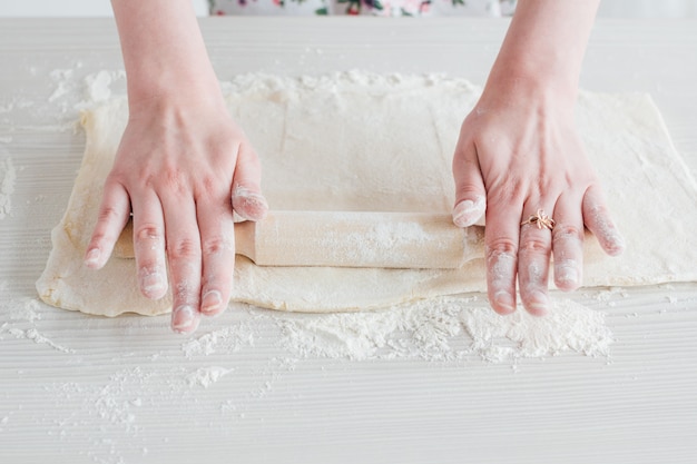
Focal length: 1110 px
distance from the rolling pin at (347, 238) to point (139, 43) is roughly 0.214 m
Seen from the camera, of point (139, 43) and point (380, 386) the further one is point (139, 43).
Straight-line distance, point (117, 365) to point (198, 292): 0.069 m.
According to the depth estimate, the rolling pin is 0.736 m from the camera.
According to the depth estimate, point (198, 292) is 0.700 m from the camera.
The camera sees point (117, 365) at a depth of 0.698 m.
